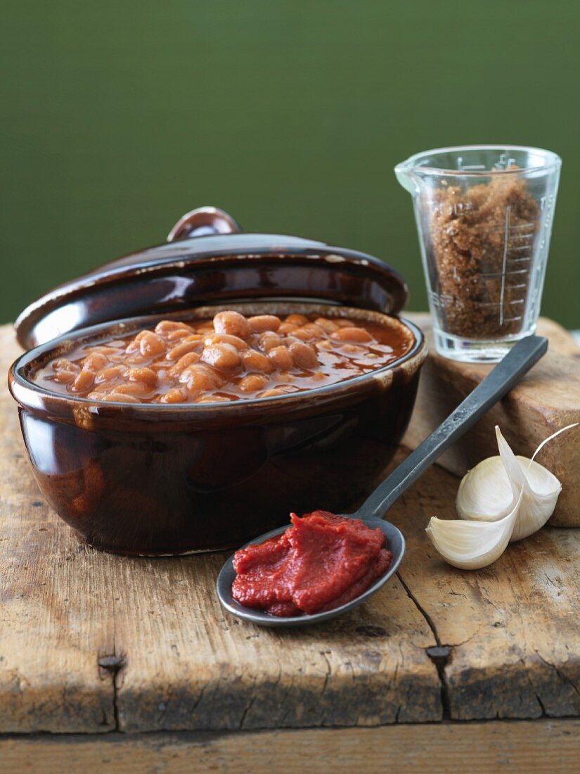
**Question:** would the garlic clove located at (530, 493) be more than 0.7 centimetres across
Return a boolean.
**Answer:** true

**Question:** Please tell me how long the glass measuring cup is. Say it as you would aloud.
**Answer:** nine centimetres

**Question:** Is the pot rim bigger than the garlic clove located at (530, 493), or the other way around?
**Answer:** the pot rim

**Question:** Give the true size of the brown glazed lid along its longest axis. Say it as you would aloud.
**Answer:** seventeen centimetres

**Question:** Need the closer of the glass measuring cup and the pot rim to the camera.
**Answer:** the pot rim

